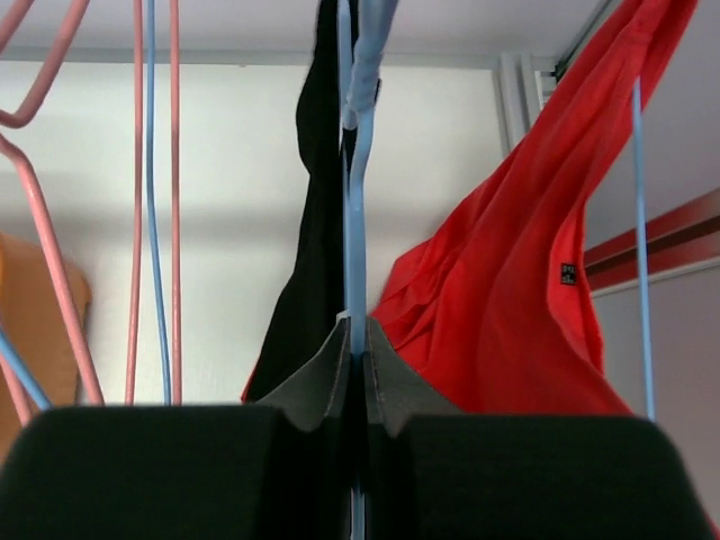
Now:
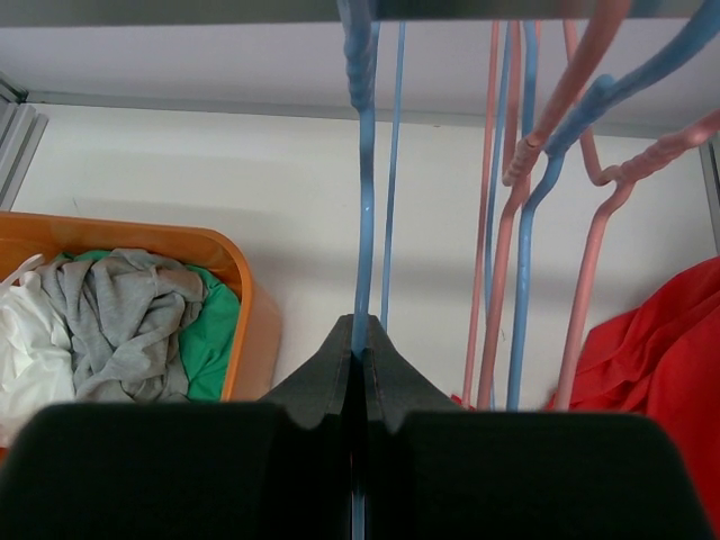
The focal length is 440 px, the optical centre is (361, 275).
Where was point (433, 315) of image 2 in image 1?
[247, 263]
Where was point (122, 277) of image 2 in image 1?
out of view
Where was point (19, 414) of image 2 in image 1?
out of view
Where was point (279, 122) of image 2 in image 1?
[69, 69]
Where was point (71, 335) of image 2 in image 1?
out of view
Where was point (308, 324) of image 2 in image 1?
[121, 287]
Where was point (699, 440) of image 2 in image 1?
[471, 348]
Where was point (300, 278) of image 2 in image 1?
[108, 240]
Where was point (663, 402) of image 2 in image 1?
[447, 319]
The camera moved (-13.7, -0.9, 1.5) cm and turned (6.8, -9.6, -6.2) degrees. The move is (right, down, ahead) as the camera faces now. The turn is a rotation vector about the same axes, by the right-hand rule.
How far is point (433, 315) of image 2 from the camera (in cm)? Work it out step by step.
Same point in image 1: (247, 263)
Lens distortion: small
With the camera's turn undone = (247, 263) rotated by (-6.8, 9.6, 6.2) degrees = (322, 307)
Parallax in x = 322 - 433 = -111 px
Pixels from centre = 322 - 361 = -39 px
Depth = (focal length · move right - pixels from centre · move ahead) / parallax = (440 · (-13.7) - (-39) · 1.5) / (-111) = (-6028 - (-58.5)) / (-111) = -5969.5 / (-111) = 53.8 cm
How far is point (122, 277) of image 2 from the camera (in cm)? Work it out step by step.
Same point in image 1: out of view, so can't triangulate
Estimated depth ≈ 45.4 cm
